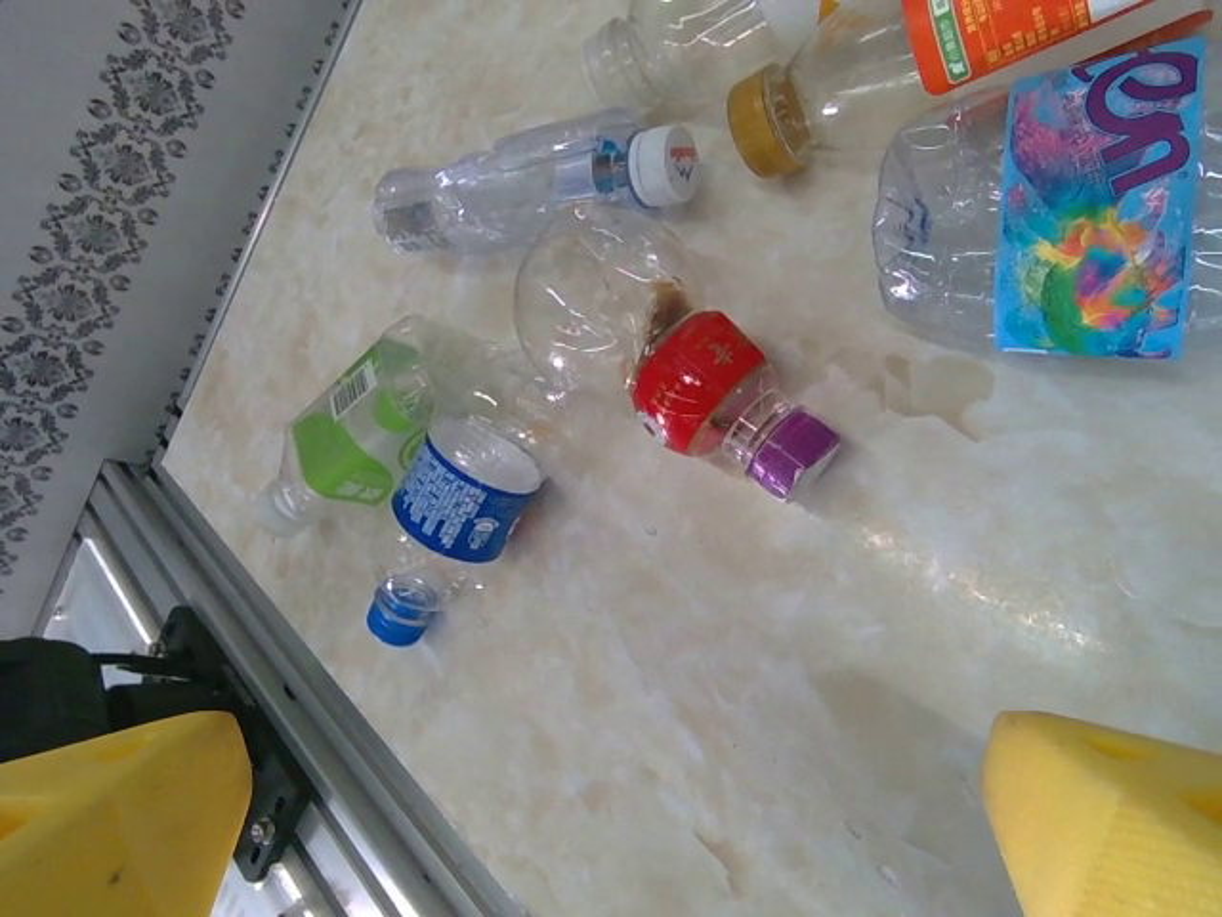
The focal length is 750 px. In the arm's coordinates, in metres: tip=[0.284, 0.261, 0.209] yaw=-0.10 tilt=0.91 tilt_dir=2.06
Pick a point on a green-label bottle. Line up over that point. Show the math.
Green-label bottle: at (344, 421)
Spot straight below the gripper: (953, 699)
Error right in the picture ≈ -0.255 m
Error up in the picture ≈ 0.130 m
Picture right, in the arm's axes = (cos(yaw), sin(yaw)) = (cos(-0.10), sin(-0.10)) = (0.995, -0.100)
Picture up, in the arm's axes = (-sin(yaw), cos(yaw)) = (0.100, 0.995)
Move = error right × picture right + error up × picture up = -0.255 × (0.995, -0.100) + 0.130 × (0.100, 0.995) = (-0.241, 0.155) m
New position = tip + move = (0.284, 0.261) + (-0.241, 0.155) = (0.043, 0.416) m
Distance to move = √((-0.241)² + 0.155²) = 0.287 m
Lined up before moving (within 0.02 m)? 0.287 ≥ 0.02, so no
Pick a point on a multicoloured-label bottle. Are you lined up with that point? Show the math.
Multicoloured-label bottle: at (1098, 191)
Spot straight below the gripper: (953, 699)
Error right in the picture ≈ 0.065 m
Error up in the picture ≈ 0.138 m
Picture right, in the arm's axes = (cos(yaw), sin(yaw)) = (cos(-0.10), sin(-0.10)) = (0.995, -0.100)
Picture up, in the arm's axes = (-sin(yaw), cos(yaw)) = (0.100, 0.995)
Move = error right × picture right + error up × picture up = 0.065 × (0.995, -0.100) + 0.138 × (0.100, 0.995) = (0.078, 0.131) m
New position = tip + move = (0.284, 0.261) + (0.078, 0.131) = (0.362, 0.392) m
Distance to move = √(0.078² + 0.131²) = 0.152 m
Lined up (within 0.02 m)? 0.152 ≥ 0.02, so no
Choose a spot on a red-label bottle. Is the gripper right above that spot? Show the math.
Red-label bottle: at (697, 383)
Spot straight below the gripper: (953, 699)
Error right in the picture ≈ -0.063 m
Error up in the picture ≈ 0.110 m
Picture right, in the arm's axes = (cos(yaw), sin(yaw)) = (cos(-0.10), sin(-0.10)) = (0.995, -0.100)
Picture up, in the arm's axes = (-sin(yaw), cos(yaw)) = (0.100, 0.995)
Move = error right × picture right + error up × picture up = -0.063 × (0.995, -0.100) + 0.110 × (0.100, 0.995) = (-0.052, 0.116) m
New position = tip + move = (0.284, 0.261) + (-0.052, 0.116) = (0.232, 0.377) m
Distance to move = √((-0.052)² + 0.116²) = 0.127 m
Lined up (within 0.02 m)? 0.127 ≥ 0.02, so no
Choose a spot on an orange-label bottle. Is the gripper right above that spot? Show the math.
Orange-label bottle: at (993, 39)
Spot straight below the gripper: (953, 699)
Error right in the picture ≈ 0.046 m
Error up in the picture ≈ 0.201 m
Picture right, in the arm's axes = (cos(yaw), sin(yaw)) = (cos(-0.10), sin(-0.10)) = (0.995, -0.100)
Picture up, in the arm's axes = (-sin(yaw), cos(yaw)) = (0.100, 0.995)
Move = error right × picture right + error up × picture up = 0.046 × (0.995, -0.100) + 0.201 × (0.100, 0.995) = (0.066, 0.195) m
New position = tip + move = (0.284, 0.261) + (0.066, 0.195) = (0.350, 0.456) m
Distance to move = √(0.066² + 0.195²) = 0.206 m
Lined up (within 0.02 m)? 0.206 ≥ 0.02, so no
